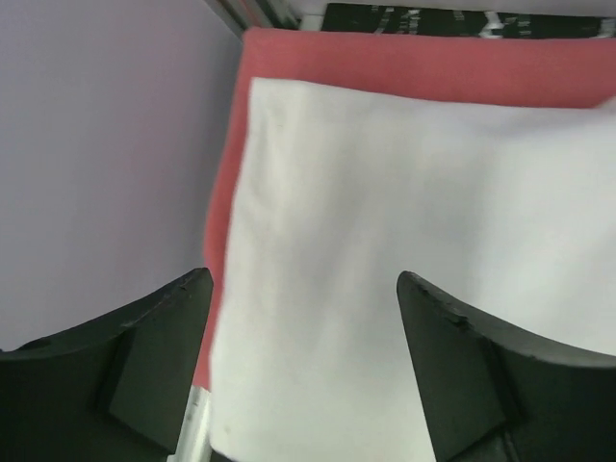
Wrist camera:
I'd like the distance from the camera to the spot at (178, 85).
0.23 m
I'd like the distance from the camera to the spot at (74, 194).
0.19 m
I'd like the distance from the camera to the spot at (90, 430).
0.07 m
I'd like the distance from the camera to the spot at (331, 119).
0.22 m
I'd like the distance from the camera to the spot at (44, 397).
0.06 m
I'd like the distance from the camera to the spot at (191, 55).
0.24 m
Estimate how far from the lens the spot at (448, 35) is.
0.23 m
